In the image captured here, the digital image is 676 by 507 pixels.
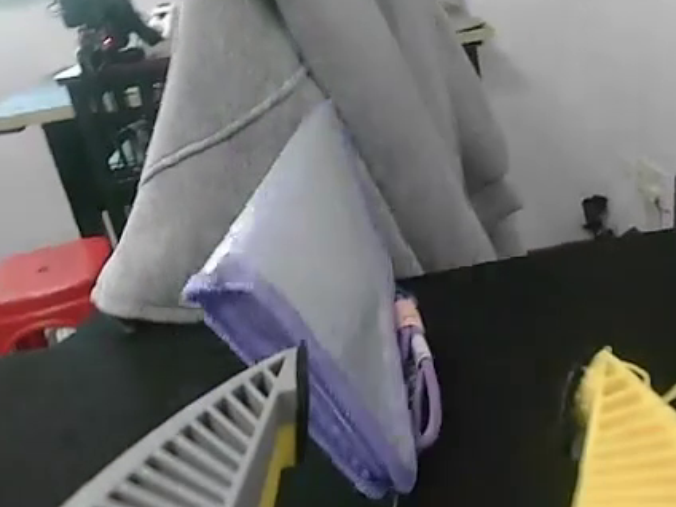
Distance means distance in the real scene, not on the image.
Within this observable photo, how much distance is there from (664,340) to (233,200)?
0.807ft

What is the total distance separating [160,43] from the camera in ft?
4.24

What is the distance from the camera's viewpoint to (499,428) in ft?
1.10

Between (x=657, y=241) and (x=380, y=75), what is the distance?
20.7cm

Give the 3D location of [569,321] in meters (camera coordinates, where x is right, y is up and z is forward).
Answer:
(0.127, -0.037, 0.402)

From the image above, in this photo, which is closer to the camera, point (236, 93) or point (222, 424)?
point (222, 424)

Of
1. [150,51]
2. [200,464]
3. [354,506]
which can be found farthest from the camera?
[150,51]

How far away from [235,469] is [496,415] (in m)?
0.27

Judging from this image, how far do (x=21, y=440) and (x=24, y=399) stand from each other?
0.04 meters

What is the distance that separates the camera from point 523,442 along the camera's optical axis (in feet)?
1.07

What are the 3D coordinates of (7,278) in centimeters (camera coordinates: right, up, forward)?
(-64.3, -4.7, 142.4)

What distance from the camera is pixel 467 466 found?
0.32 m

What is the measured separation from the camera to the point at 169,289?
0.44 metres

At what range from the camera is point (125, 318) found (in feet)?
1.51

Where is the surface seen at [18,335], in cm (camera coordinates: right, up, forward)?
(-58.9, -15.0, 135.9)

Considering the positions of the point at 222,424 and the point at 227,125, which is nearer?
the point at 222,424

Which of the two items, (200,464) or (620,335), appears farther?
(620,335)

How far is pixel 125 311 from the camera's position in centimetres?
45.5

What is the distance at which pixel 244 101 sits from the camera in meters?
0.42

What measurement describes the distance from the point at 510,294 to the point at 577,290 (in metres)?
0.04

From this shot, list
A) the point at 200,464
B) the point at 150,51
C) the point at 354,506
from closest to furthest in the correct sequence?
the point at 200,464, the point at 354,506, the point at 150,51

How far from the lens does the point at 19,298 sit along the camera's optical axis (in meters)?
1.33

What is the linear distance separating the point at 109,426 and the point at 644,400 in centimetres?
32.4
